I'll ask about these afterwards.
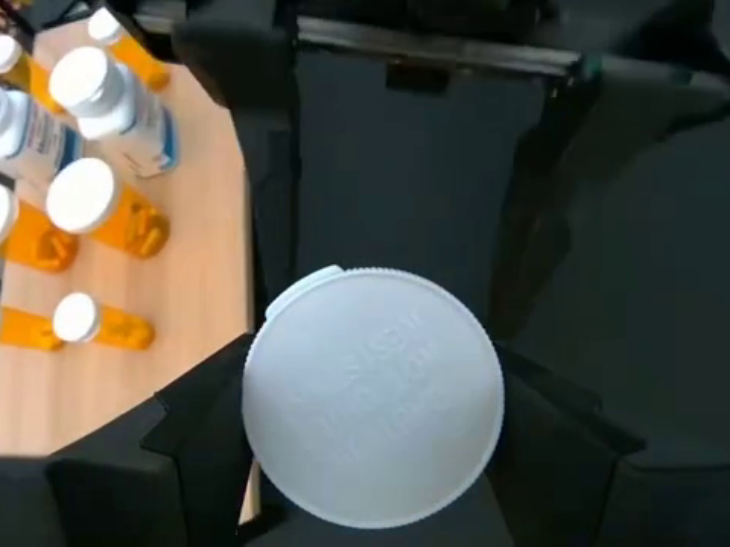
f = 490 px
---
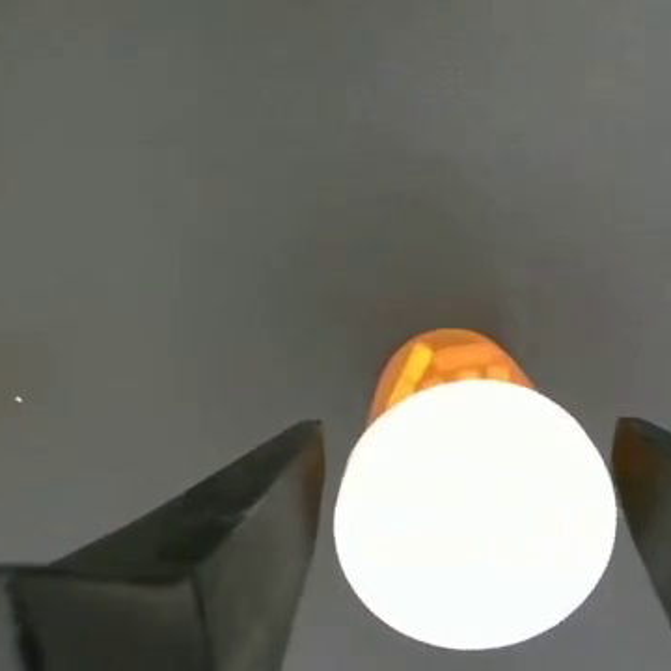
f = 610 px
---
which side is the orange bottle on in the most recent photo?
Right
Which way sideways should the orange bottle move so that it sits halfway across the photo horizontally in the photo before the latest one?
Right
